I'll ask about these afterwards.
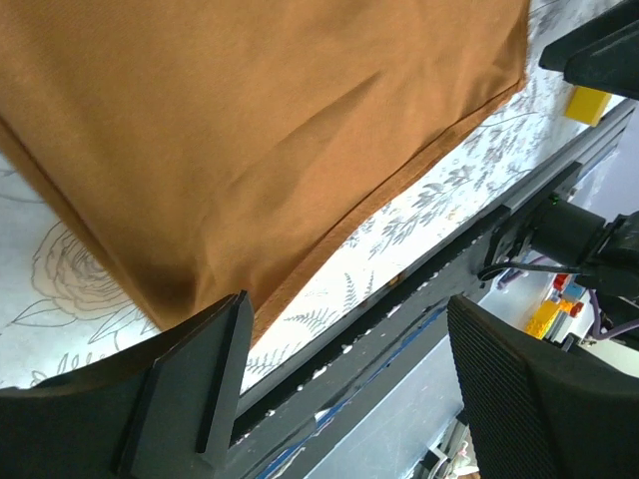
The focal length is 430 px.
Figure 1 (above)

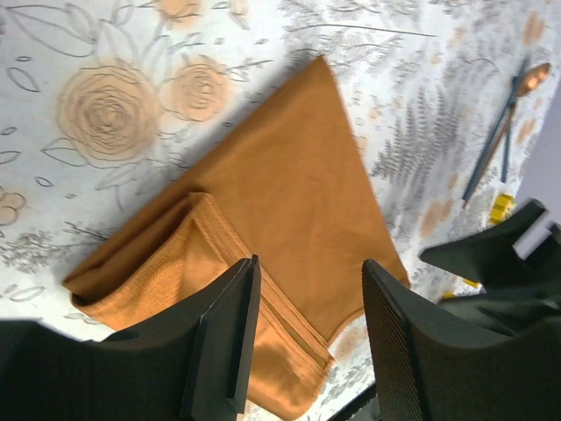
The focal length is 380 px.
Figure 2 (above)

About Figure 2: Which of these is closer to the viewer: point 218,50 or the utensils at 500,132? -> point 218,50
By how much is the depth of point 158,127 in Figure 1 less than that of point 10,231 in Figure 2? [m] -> 0.027 meters
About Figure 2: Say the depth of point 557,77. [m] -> 0.592 meters
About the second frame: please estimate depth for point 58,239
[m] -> 0.163 meters
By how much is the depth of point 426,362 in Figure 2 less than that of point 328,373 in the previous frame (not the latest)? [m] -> 0.225 meters
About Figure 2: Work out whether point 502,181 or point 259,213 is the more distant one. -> point 502,181
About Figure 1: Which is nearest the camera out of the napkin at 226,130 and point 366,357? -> the napkin at 226,130
